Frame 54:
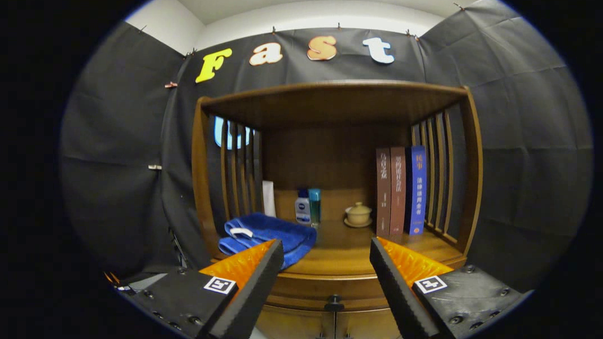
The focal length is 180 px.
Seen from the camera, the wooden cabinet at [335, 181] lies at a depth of 61.3 cm.
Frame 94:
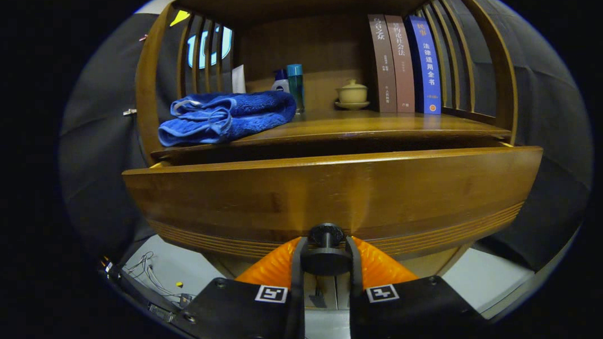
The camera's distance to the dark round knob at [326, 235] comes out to 12.7 cm.
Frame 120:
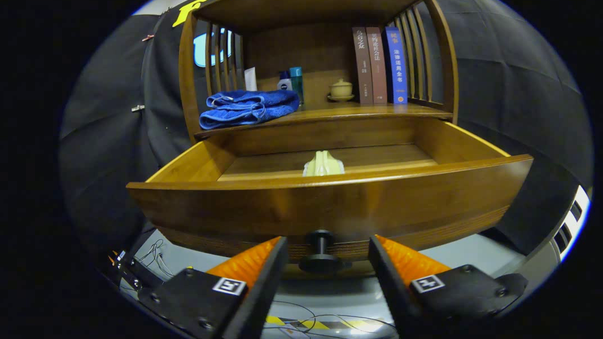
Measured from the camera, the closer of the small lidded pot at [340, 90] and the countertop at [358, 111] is the countertop.
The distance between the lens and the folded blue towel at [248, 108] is 32.1 cm.
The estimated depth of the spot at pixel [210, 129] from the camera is 34.2 cm.
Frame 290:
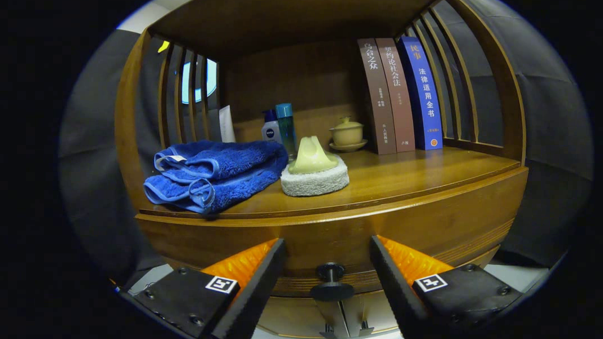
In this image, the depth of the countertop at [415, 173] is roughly 17.7 cm.
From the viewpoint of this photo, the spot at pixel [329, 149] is 44.0 cm away.
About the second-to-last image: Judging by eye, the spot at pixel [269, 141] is 45.2 cm from the camera.
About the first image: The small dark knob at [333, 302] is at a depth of 27.4 cm.
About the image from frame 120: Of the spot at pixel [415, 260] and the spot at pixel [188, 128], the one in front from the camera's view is the spot at pixel [415, 260].
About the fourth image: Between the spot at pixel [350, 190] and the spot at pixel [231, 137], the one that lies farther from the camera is the spot at pixel [231, 137].
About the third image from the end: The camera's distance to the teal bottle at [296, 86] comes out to 38.8 cm.
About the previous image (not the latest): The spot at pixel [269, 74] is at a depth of 56.8 cm.
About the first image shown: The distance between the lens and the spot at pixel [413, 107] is 33.9 cm.
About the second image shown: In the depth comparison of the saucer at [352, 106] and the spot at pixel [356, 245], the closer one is the spot at pixel [356, 245].
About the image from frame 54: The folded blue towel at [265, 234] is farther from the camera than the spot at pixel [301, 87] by 9.1 cm.
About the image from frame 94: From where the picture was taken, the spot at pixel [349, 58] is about 40.4 cm away.
